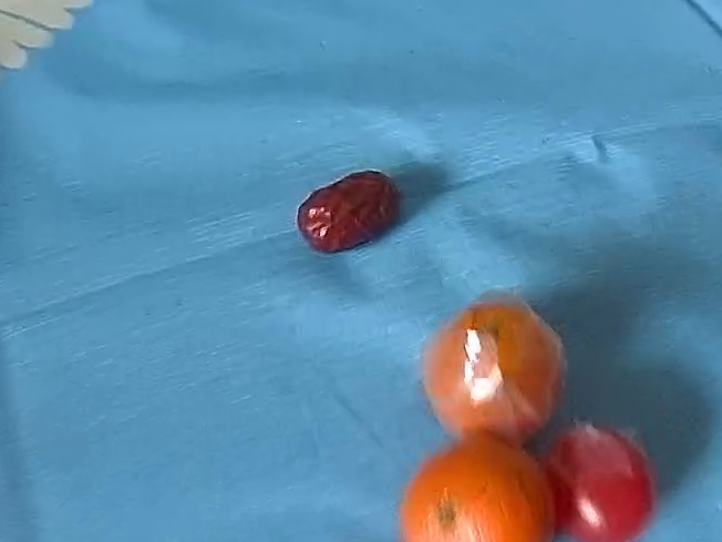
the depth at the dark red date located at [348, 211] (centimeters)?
24.6 cm.
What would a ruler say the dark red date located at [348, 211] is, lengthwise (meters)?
0.034 m.
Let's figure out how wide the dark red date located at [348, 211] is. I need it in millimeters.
22 mm.
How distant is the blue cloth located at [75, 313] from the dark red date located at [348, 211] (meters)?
0.089 m.
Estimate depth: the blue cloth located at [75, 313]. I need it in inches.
9.4 in.
